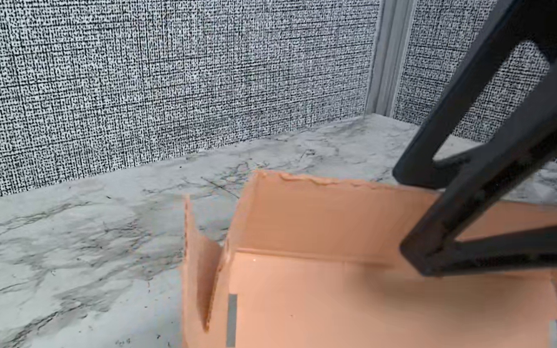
How far apart are pixel 208,224 and pixel 281,5 in real space, point to point? Measure in millimetres. Roughly is fine. Tell me briefly. -> The actual distance between pixel 208,224 and pixel 281,5 is close to 386 mm.
If you measured straight from pixel 444,32 to pixel 496,262 with a ruler, what would you get? Measure in millimetres. Roughly is fine. Tell me briefly. -> The segment joining pixel 444,32 and pixel 496,262 has a length of 676 mm.
Camera distance of pixel 496,262? Measure in millimetres. Roughly is fine. Tell me briefly. -> Pixel 496,262 appears at a camera distance of 149 mm.
Which one is more in the foreground, pixel 208,224 or pixel 444,32? Tell me briefly. -> Comparing pixel 208,224 with pixel 444,32, the nearer to the camera is pixel 208,224.
